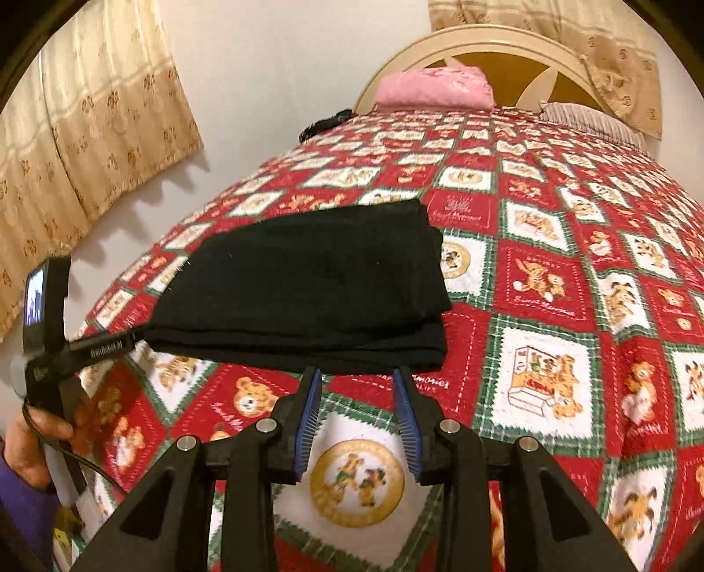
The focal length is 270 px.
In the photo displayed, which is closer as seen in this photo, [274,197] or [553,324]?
[553,324]

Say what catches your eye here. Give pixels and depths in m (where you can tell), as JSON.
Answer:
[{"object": "folded pink cloth", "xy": [434, 90], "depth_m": 0.913}, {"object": "purple sleeve", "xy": [24, 497]}, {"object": "cream arched wooden headboard", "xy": [493, 49]}, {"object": "striped pillow", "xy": [585, 117]}]

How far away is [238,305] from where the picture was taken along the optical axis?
0.645ft

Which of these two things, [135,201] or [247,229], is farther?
[135,201]

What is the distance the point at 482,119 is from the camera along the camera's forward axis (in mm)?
750

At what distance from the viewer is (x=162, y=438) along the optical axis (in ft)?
0.51

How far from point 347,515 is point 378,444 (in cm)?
4.5

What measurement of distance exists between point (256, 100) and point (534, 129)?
159.9cm

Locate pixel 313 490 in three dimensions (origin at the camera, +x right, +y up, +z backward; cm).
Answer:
(-2.3, -10.3, -12.3)

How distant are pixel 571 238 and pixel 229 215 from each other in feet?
1.69

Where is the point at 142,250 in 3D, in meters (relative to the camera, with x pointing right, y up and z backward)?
(-1.046, 0.262, -1.018)

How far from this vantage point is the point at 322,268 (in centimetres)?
20.2

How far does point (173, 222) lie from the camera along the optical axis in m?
1.14

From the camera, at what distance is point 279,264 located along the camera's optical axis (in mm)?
218

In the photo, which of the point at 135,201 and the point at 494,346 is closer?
the point at 494,346

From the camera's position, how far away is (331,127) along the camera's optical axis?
1341 millimetres

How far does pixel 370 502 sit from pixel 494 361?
0.12 metres

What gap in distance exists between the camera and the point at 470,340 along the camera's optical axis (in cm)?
17.4
